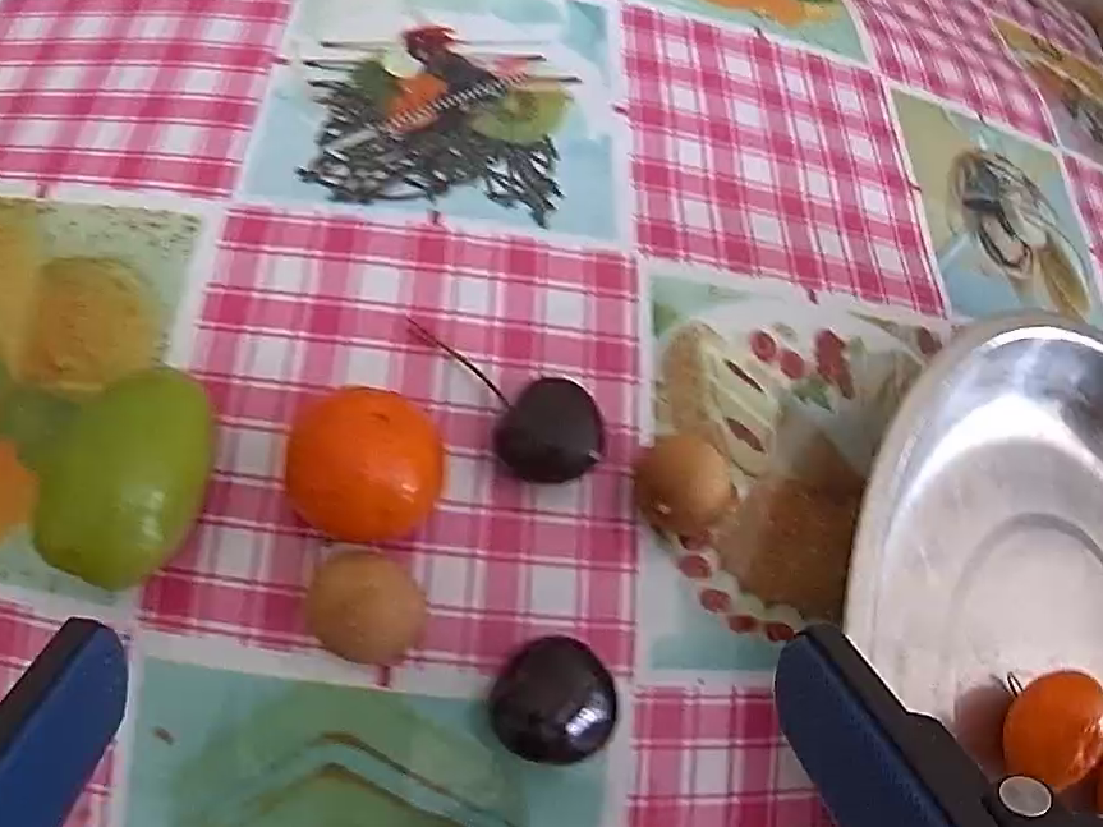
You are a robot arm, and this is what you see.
Moving the tangerine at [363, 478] over to the green fruit at [128, 467] requires a horizontal shift in the frame to the left.
Carrying the green fruit at [128, 467] to the steel bowl at [1044, 519] means a horizontal move to the right in the frame.
